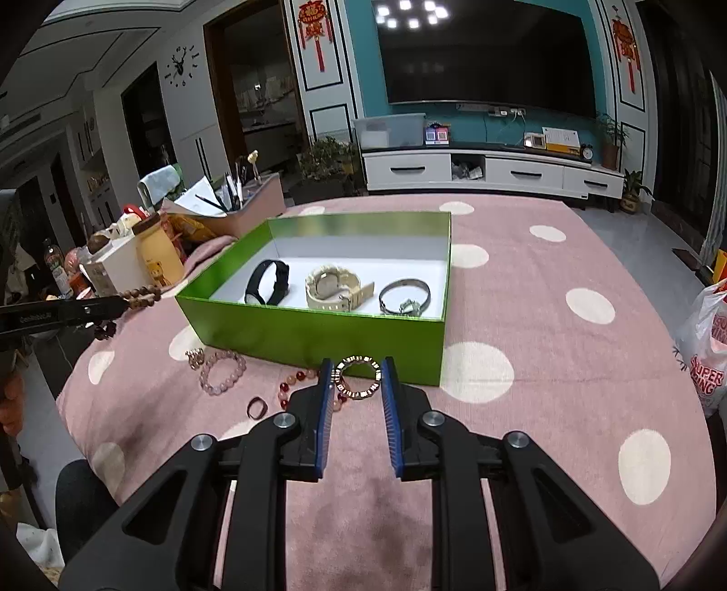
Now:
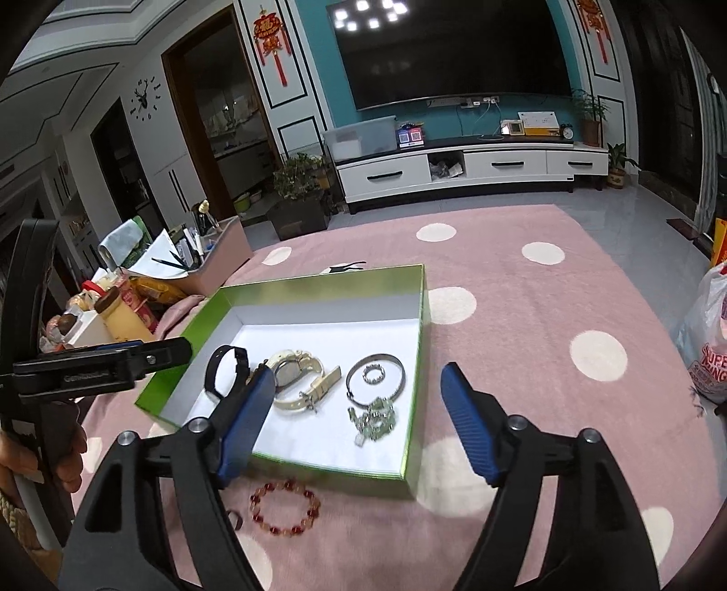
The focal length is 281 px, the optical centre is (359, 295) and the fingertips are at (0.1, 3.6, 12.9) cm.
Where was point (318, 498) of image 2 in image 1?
[348, 385]
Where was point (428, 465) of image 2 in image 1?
[449, 360]
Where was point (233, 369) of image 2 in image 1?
[272, 285]
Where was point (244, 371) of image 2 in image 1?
[283, 286]
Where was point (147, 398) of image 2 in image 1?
[194, 288]
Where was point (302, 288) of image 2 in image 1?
[341, 225]
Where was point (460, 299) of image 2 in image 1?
[475, 252]
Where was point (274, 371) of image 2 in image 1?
[315, 281]
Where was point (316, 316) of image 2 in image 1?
[351, 250]
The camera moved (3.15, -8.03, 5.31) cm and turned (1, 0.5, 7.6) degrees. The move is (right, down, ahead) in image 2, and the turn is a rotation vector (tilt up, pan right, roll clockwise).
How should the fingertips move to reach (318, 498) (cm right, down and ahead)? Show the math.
Same point in image 1: (348, 385)
Lens distortion: too large to triangulate
Depth by eye ≈ 17.7 cm
Right of the camera ≈ -3.3 cm
Down from the camera ≈ 16.1 cm
From the fingertips = (right, down, depth) − fingertips = (-3.3, 16.1, 17.7) − (0.1, 3.6, 12.9) = (-3.4, 12.5, 4.8) cm
Would the fingertips close on that exact spot? no
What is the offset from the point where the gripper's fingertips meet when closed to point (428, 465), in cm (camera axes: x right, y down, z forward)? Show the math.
Same point in image 1: (449, 360)
Lens distortion: too large to triangulate
Depth by eye ≈ 18.3 cm
Right of the camera ≈ 5.3 cm
Down from the camera ≈ 13.1 cm
From the fingertips = (right, down, depth) − fingertips = (5.3, 13.1, 18.3) − (0.1, 3.6, 12.9) = (5.2, 9.5, 5.4) cm
Would the fingertips close on that exact spot? no
